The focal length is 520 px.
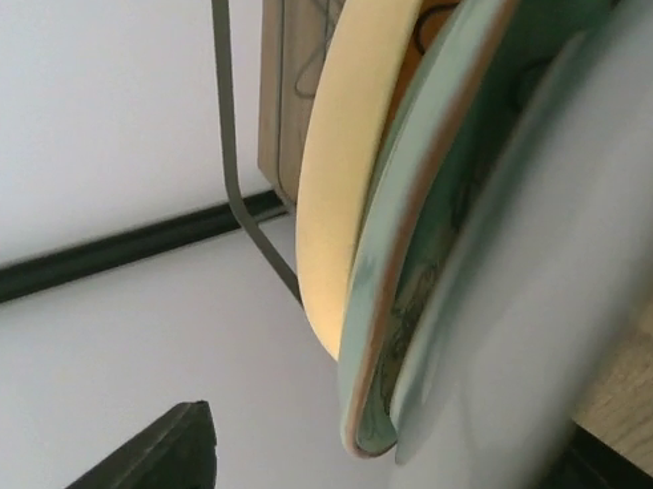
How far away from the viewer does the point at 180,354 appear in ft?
1.785

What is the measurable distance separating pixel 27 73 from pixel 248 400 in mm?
348

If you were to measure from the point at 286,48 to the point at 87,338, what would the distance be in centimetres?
35.2

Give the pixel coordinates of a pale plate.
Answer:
[565, 223]

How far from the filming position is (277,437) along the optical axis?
49.6 centimetres

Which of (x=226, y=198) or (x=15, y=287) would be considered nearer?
(x=15, y=287)

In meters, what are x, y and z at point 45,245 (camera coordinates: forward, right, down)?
(0.565, -0.296, 0.001)

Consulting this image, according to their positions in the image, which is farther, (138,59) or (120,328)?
(120,328)

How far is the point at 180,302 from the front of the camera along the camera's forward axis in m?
0.586

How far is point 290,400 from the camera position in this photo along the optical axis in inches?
20.55

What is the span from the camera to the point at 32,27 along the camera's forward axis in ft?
1.365

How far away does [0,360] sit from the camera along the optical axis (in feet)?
1.701

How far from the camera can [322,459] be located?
48.6 cm

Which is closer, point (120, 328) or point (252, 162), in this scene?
point (120, 328)

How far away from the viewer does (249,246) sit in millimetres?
651

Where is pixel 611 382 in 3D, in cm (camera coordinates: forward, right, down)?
(27.5, 15.6, 7.5)

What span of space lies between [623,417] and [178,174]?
1.596 feet

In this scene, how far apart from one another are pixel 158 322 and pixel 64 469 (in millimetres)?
161
